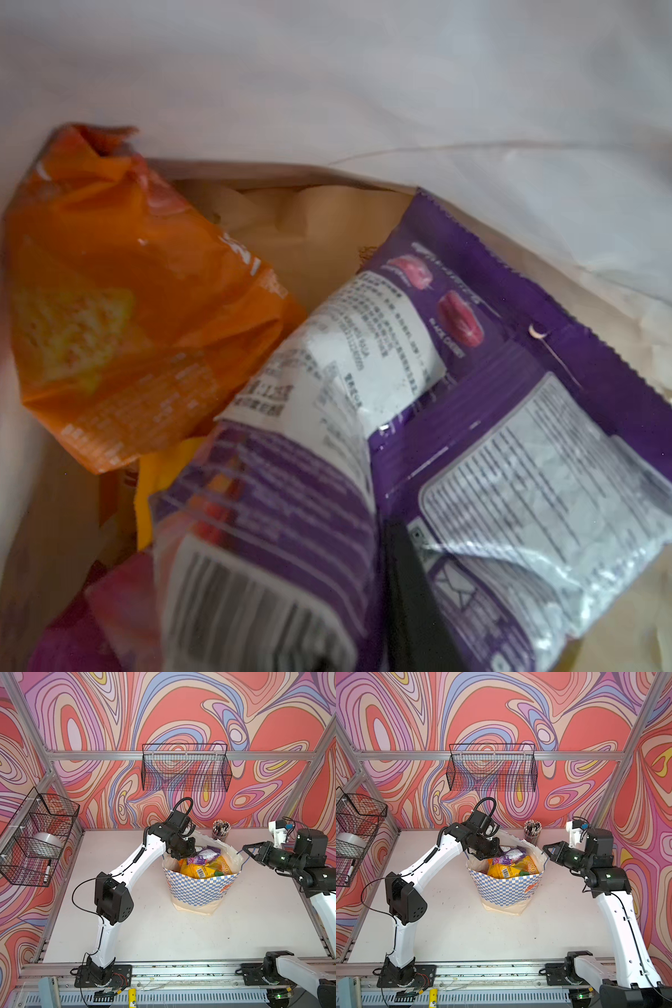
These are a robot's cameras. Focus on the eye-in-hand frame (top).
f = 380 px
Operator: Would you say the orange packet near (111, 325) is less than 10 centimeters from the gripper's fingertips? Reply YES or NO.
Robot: YES.
